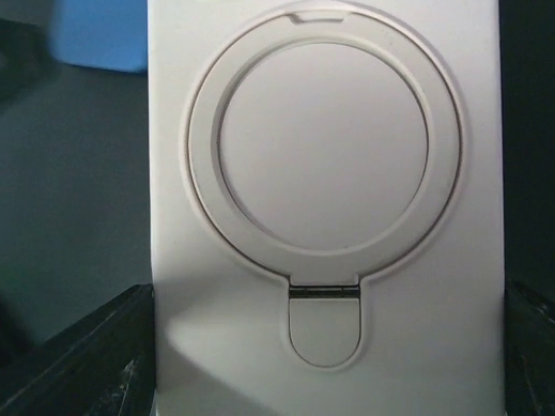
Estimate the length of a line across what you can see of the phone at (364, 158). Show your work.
Physical span ≈ 7.2 cm
Opposite edges: (150, 160), (500, 158)
Span in pixels = sqrt((500 - 150)^2 + (160 - 158)^2) = 350 px
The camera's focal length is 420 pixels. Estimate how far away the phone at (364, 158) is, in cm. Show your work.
Distance from the camera = focal length * physical span / span in pixels = 420 * 7.2 / 350 = 8.6 cm
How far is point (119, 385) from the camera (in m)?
0.078
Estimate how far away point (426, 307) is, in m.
0.084
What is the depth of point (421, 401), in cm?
8.4
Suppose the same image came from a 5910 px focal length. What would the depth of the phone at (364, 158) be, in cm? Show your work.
Distance from the camera = focal length * physical span / span in pixels = 5910 * 7.2 / 350 = 121.6 cm
